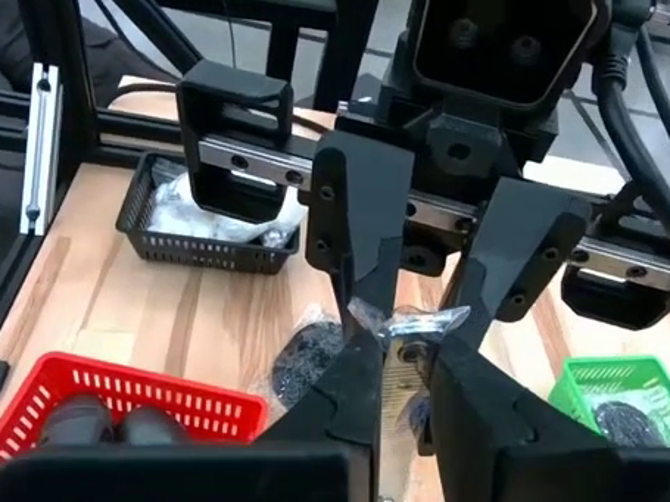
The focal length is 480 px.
the dark grey puck @ [308, 361] fingertip range (m): 0.32
